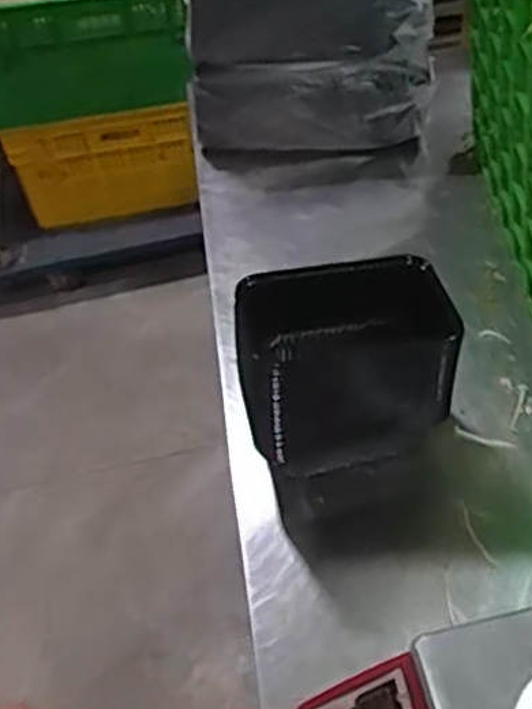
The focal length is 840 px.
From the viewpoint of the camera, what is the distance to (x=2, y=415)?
187.8 cm

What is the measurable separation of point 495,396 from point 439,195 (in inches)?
14.44

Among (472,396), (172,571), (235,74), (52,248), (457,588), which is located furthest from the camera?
(52,248)

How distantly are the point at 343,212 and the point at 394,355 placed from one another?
459 mm

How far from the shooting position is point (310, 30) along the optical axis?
3.481ft

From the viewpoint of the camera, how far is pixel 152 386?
1917mm

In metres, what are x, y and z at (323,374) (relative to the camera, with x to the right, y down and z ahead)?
(0.051, 0.017, 0.734)

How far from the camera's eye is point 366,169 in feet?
3.807

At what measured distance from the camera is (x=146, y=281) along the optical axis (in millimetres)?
2179

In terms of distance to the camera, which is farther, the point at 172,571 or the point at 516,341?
the point at 172,571

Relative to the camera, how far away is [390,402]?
0.730 m

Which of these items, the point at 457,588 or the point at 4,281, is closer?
the point at 457,588

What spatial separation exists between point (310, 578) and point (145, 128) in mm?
1497

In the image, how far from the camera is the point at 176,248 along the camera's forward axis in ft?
7.041

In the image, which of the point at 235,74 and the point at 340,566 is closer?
the point at 340,566

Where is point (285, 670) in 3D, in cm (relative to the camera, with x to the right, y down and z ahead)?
(1.7, 24.9, 69.7)

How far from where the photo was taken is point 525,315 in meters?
0.921

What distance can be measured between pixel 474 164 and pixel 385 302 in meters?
0.431

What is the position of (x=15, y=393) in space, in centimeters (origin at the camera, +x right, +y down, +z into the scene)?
(-54.7, 8.1, 190.8)

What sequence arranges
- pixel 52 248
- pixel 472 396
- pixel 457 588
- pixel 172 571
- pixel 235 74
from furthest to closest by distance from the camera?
1. pixel 52 248
2. pixel 172 571
3. pixel 235 74
4. pixel 472 396
5. pixel 457 588

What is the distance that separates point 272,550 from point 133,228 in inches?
57.35

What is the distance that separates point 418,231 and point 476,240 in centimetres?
8.2

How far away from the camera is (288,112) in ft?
3.750
